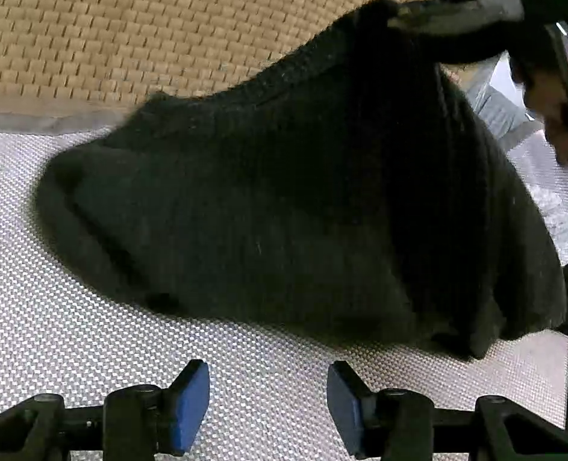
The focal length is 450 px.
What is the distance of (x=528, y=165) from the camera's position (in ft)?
2.321

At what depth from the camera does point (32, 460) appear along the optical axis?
0.067 metres

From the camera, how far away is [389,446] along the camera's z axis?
0.262 ft

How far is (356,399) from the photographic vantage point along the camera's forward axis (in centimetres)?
10.9

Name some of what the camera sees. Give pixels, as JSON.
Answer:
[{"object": "dark knitted garment", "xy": [275, 220]}, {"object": "dark knit garment", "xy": [305, 197]}]

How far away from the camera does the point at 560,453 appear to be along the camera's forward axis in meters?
0.066

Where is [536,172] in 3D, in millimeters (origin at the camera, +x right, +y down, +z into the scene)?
(439, -108, 693)

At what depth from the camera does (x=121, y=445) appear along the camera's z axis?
0.079 m

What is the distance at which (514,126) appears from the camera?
2.436 ft

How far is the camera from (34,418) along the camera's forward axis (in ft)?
0.283
